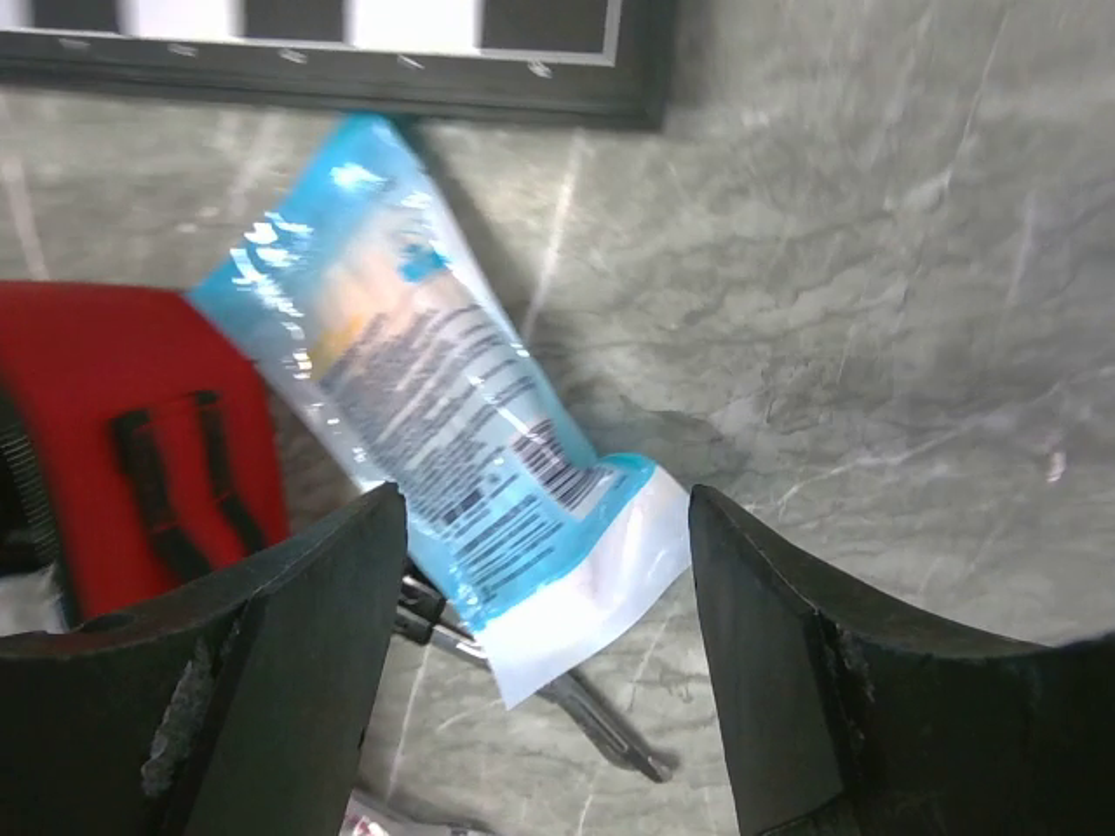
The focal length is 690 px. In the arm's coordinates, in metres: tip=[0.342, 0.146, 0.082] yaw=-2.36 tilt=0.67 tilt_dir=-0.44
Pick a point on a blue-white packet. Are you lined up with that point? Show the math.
Blue-white packet: pixel (354, 295)
Going straight down, the gripper lands at: (615, 420)
Offset right in the picture: about -0.083 m
Offset up in the picture: about 0.039 m
Picture right, in the arm's axes = (cos(yaw), sin(yaw)) = (cos(-2.36), sin(-2.36)) = (-0.710, -0.704)
Picture up, in the arm's axes = (-sin(yaw), cos(yaw)) = (0.704, -0.710)
Move = offset right * picture right + offset up * picture up = -0.083 * (-0.710, -0.704) + 0.039 * (0.704, -0.710) = (0.086, 0.031) m
Goal = tip + move = (0.342, 0.146) + (0.086, 0.031) = (0.428, 0.177) m
Distance to move = sqrt(0.086^2 + 0.031^2) = 0.091 m
Lined up (within 0.02 m)? 0.091 >= 0.02, so no
